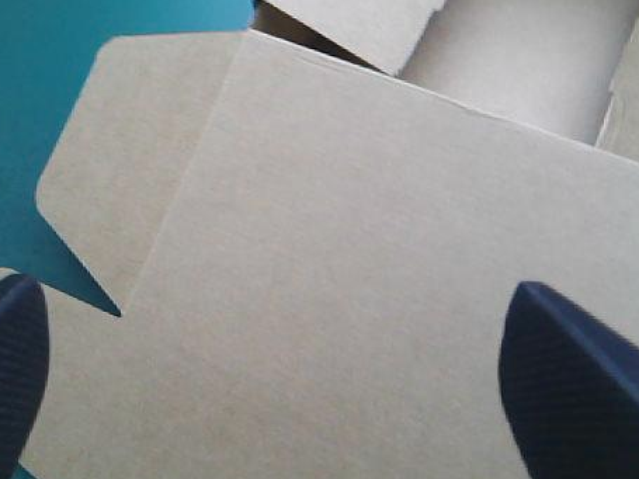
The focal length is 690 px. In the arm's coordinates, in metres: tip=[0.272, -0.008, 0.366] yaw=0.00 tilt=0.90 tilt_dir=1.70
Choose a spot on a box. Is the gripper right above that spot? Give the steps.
Box: pixel (312, 229)
Where the gripper would land: (346, 476)
Error right in the image ≈ -0.012 m
Error up in the image ≈ 0.119 m
Image right, in the arm's axes = (cos(yaw), sin(yaw)) = (cos(0.00), sin(0.00)) = (1.000, 0.000)
Image up, in the arm's axes = (-sin(yaw), cos(yaw)) = (0.000, 1.000)
Move = error right * image right + error up * image up = -0.012 * (1.000, 0.000) + 0.119 * (0.000, 1.000) = (-0.012, 0.119) m
New position = tip + move = (0.272, -0.008) + (-0.012, 0.119) = (0.260, 0.111) m
Length of the move = sqrt((-0.012)^2 + 0.119^2) = 0.120 m
Lined up (within 0.02 m)? 0.120 >= 0.02, so no
